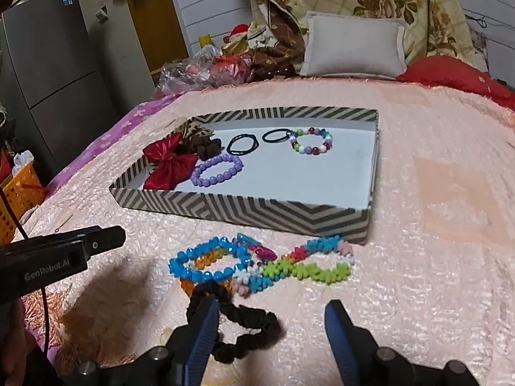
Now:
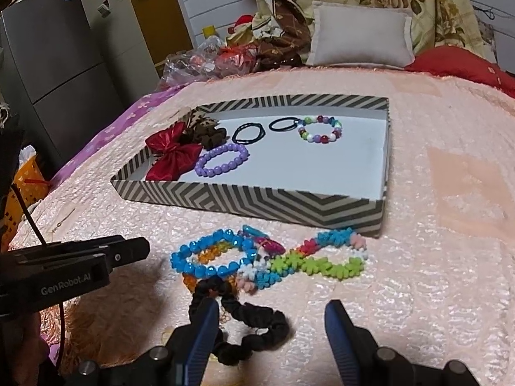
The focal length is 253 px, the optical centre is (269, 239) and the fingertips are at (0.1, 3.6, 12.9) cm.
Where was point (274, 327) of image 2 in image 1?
[267, 327]
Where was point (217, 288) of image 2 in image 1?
[213, 292]
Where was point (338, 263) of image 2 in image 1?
[327, 268]
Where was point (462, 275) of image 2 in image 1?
[445, 278]
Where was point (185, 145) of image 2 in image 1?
[181, 155]
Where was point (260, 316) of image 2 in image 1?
[253, 318]
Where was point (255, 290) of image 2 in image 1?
[248, 293]
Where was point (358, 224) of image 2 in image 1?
[345, 232]
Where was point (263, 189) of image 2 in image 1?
[256, 199]
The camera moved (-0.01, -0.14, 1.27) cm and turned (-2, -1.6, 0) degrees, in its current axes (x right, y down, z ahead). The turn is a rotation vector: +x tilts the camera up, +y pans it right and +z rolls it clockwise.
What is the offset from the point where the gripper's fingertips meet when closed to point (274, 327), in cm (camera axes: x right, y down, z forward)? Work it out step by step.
In image 1: (267, 327)
Lens distortion: small
Without the rotation = (267, 327) rotated by (2, 1.6, 0) degrees = (274, 317)
Disparity in y = 317 - 327 = -10 px
Pixels from centre = 317 - 239 = 78 px
Depth = (focal length · move down - pixels from centre · move ahead) / disparity = (253 · (-0.14) - 78 · 1.27) / (-10) = (-35.42 - 99.06) / (-10) = -134.48 / (-10) = 13.4 cm
Right of the camera ≈ 0.3 cm
Down from the camera ≈ 4.9 cm
From the fingertips = (right, down, depth) - fingertips = (0.3, 4.9, 13.4) - (0.1, 3.6, 12.9) = (0.2, 1.3, 0.5) cm
Would the fingertips close on that exact spot? maybe
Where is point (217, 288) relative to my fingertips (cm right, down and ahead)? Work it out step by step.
In image 1: (213, 292)
Lens distortion: small
Without the rotation = (213, 292) rotated by (2, 1.6, 0) degrees = (221, 283)
Disparity in y = 283 - 288 = -5 px, too small to triangulate
Depth by eye ≈ 16.9 cm
Right of the camera = (x - centre x) · depth / focal length = (217 - 269) · 16.9 / 253 = -3.5 cm
Down from the camera = (y - centre y) · depth / focal length = (288 - 239) · 16.9 / 253 = 3.3 cm
From the fingertips = (right, down, depth) - fingertips = (-3.5, 3.3, 16.9) - (0.1, 3.6, 12.9) = (-3.6, -0.3, 4.0) cm
Would the fingertips close on that exact spot? no
